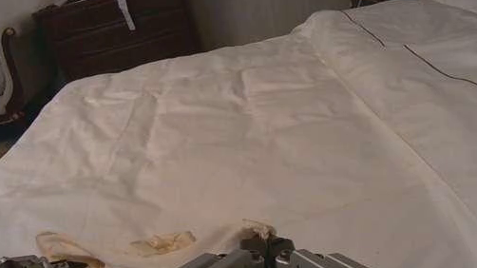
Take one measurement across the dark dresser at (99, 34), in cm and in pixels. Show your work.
Real size ≈ 114.4 cm
Edges: (49, 47), (189, 12)
Size in pixels = √((189 - 49)² + (47 - 12)²) = 144 px
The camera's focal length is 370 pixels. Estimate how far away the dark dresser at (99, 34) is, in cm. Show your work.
Distance from the camera = focal length · real size / size in pixels = 370 · 114.4 / 144 = 293.9 cm
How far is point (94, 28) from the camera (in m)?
2.909
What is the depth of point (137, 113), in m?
1.179
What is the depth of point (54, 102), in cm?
148.6
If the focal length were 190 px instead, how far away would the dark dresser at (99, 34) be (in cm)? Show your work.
Distance from the camera = focal length · real size / size in pixels = 190 · 114.4 / 144 = 150.9 cm
